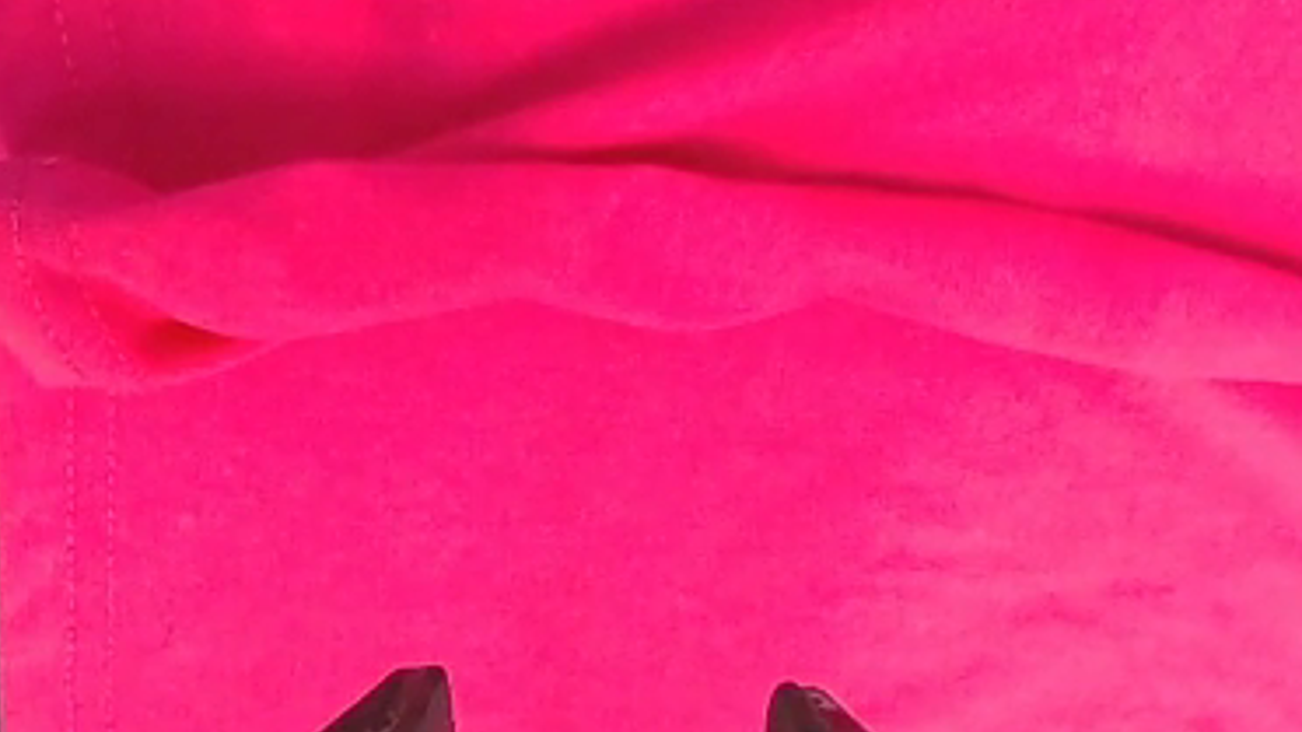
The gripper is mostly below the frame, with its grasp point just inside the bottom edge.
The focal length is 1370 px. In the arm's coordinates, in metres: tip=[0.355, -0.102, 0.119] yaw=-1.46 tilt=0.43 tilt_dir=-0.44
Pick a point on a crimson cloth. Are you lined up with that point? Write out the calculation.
Crimson cloth: pixel (1048, 232)
Spot straight below the gripper: (477, 359)
Error right in the image ≈ 0.099 m
Error up in the image ≈ 0.021 m
Image right, in the arm's axes = (cos(yaw), sin(yaw)) = (cos(-1.46), sin(-1.46)) = (0.111, -0.994)
Image up, in the arm's axes = (-sin(yaw), cos(yaw)) = (0.994, 0.111)
Move = error right * image right + error up * image up = 0.099 * (0.111, -0.994) + 0.021 * (0.994, 0.111) = (0.032, -0.096) m
New position = tip + move = (0.355, -0.102) + (0.032, -0.096) = (0.387, -0.198) m
Distance to move = sqrt(0.032^2 + (-0.096)^2) = 0.101 m
Lined up (within 0.02 m)? 0.101 >= 0.02, so no
